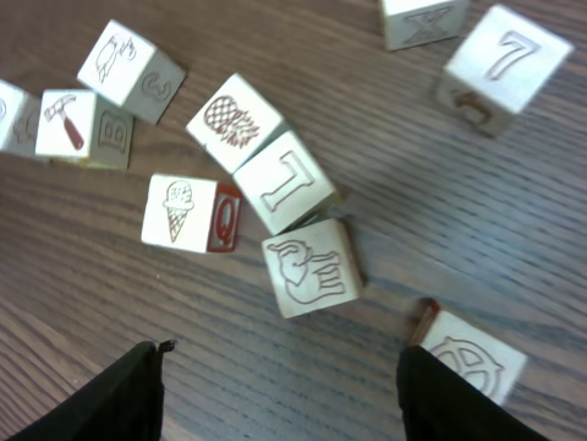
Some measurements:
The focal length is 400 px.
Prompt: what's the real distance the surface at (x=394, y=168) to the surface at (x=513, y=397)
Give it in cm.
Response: 10.1

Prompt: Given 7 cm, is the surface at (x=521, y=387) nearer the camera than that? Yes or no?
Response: no

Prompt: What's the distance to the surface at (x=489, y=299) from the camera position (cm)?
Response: 15.8

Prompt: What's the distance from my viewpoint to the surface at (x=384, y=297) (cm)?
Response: 16.7

